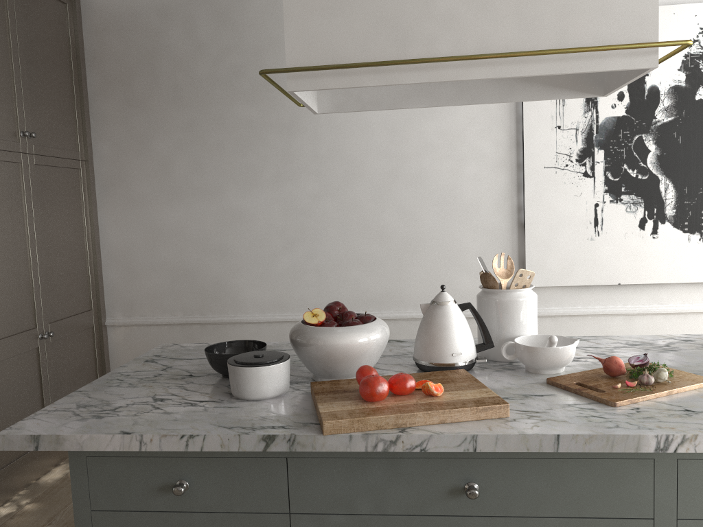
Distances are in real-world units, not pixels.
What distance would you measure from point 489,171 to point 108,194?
2.02m

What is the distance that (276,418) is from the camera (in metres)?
1.35

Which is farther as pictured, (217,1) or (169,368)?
(217,1)

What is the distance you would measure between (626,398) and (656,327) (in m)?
1.92

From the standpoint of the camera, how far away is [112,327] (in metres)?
3.36

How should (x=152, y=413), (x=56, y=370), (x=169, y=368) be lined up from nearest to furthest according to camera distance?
(x=152, y=413) < (x=169, y=368) < (x=56, y=370)

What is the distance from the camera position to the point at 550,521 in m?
1.30

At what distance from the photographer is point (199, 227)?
325 centimetres

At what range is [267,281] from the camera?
3.24 metres

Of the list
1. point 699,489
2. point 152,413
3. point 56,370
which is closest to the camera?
point 699,489

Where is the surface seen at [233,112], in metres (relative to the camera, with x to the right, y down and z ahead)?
(-0.62, -0.79, 3.17)

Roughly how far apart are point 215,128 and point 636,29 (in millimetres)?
2237

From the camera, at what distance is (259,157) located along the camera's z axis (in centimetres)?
318

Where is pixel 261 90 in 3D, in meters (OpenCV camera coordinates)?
(-0.47, -0.89, 3.15)

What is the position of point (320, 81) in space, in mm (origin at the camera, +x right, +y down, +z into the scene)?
(-77, -460, 1538)

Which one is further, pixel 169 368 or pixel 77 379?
pixel 77 379

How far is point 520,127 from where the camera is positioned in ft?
9.91

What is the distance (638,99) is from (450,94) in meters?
1.50

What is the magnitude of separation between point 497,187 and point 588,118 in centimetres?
53

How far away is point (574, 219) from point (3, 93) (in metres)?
2.68

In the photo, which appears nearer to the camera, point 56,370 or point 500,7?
point 500,7

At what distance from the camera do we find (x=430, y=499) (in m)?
1.33

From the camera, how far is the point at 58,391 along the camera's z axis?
295cm
